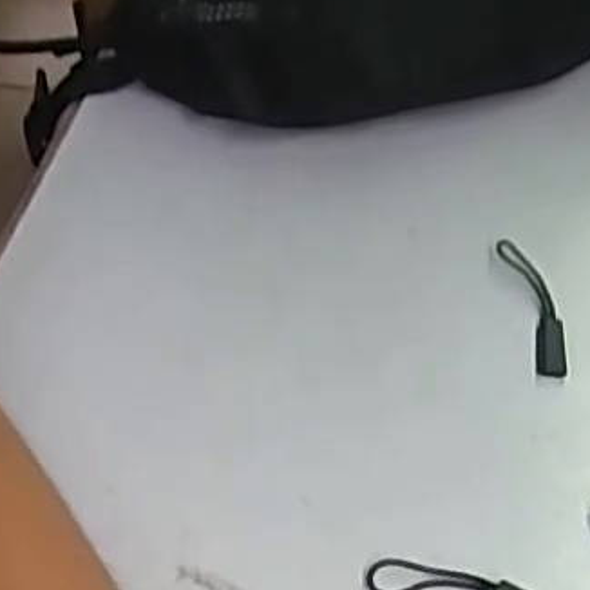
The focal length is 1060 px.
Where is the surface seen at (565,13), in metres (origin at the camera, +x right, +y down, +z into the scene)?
(0.111, -0.115, 0.438)

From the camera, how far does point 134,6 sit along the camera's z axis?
438 millimetres

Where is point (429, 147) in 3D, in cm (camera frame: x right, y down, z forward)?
(5.5, -5.9, 43.1)

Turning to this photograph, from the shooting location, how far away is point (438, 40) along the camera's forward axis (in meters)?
0.424

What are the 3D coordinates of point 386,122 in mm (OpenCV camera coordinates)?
(37, -71, 437)

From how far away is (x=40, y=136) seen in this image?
0.465 m

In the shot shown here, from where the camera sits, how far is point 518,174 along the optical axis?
0.424 m

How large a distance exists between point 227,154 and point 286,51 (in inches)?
1.88

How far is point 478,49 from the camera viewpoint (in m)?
0.429

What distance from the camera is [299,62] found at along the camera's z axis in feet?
1.387

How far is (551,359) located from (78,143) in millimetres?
208

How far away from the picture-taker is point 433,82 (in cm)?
43.4

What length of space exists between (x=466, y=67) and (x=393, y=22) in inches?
1.47

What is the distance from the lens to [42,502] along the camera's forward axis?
0.868ft

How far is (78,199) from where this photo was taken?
421 mm

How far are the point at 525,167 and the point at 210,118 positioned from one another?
0.430ft
